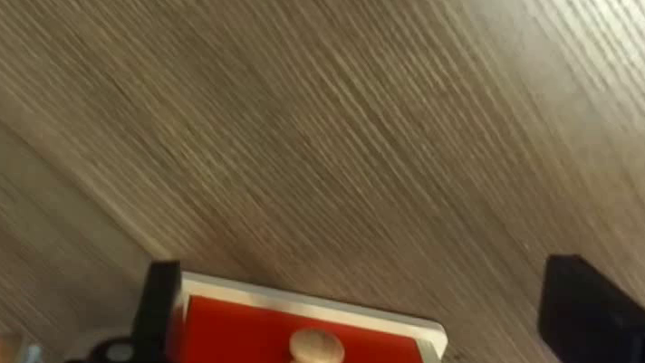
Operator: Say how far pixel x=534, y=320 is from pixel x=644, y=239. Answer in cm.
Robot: approximately 6.6cm
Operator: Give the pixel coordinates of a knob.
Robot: x=313, y=357
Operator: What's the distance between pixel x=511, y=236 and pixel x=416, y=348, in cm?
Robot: approximately 7.2cm
